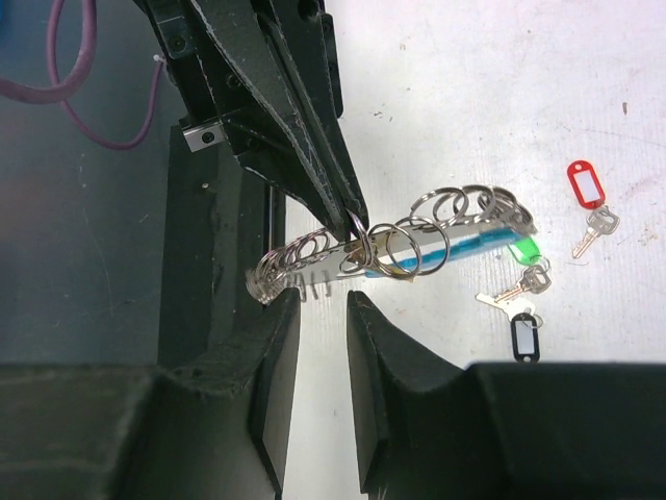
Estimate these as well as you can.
Q1. Give me the range from the camera to the green-tagged key at 526,252. Report lengths in metres. Answer in a sentence.
A1. The range from the camera to the green-tagged key at 526,252 is 0.387 m.

Q2. Would you need to slide right to line up with the green-tagged key at 526,252?
A2. Yep.

Q3. Compute the distance along the gripper's forward axis from the finger tips to the red-tagged key at 588,190. Report lengths in metres. Answer in a sentence.
A3. Projected onto the approach axis, the distance from the fingertips to the red-tagged key at 588,190 comes to 0.207 m.

Q4. Which way, and how far, should the hand shift sideways to be centered on the red-tagged key at 588,190 in metres? Answer in a sentence.
A4. In the left-right direction, the red-tagged key at 588,190 is displaced from the claw by 0.245 m right.

